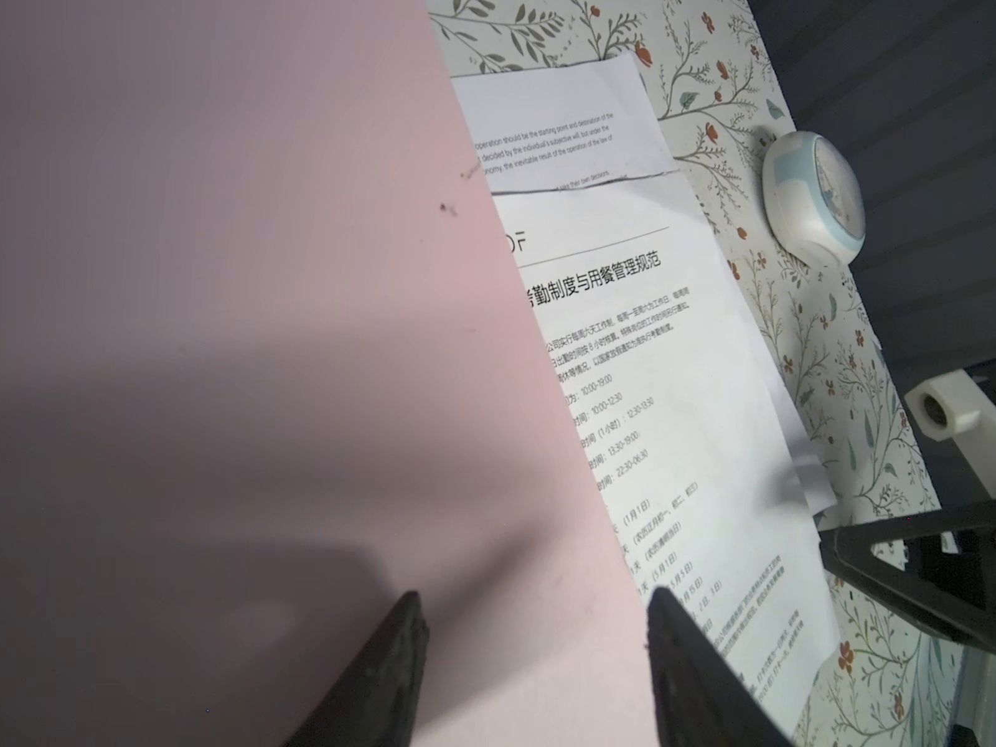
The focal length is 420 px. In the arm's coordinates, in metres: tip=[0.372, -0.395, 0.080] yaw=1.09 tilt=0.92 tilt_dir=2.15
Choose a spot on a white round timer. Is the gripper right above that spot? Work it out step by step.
White round timer: at (810, 182)
Where the gripper would land: (436, 582)
Gap right in the image ≈ 0.253 m
Gap up in the image ≈ 0.233 m
Image right, in the arm's axes = (cos(yaw), sin(yaw)) = (cos(1.09), sin(1.09)) = (0.462, 0.887)
Image up, in the arm's axes = (-sin(yaw), cos(yaw)) = (-0.887, 0.462)
Move = gap right * image right + gap up * image up = 0.253 * (0.462, 0.887) + 0.233 * (-0.887, 0.462) = (-0.090, 0.332) m
Target = tip + move = (0.372, -0.395) + (-0.090, 0.332) = (0.282, -0.063) m
Distance to move = sqrt((-0.090)^2 + 0.332^2) = 0.344 m
Lined up (within 0.02 m)? 0.344 >= 0.02, so no
